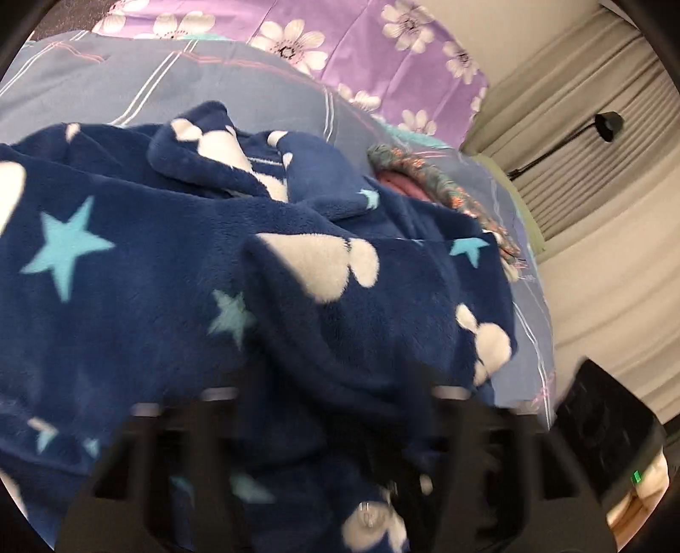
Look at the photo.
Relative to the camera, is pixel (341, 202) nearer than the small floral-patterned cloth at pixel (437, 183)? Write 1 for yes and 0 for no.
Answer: 1
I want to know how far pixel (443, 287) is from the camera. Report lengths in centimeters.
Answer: 20.0
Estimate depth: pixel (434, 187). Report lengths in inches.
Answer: 13.2
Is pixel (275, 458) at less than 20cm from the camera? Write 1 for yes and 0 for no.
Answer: 1
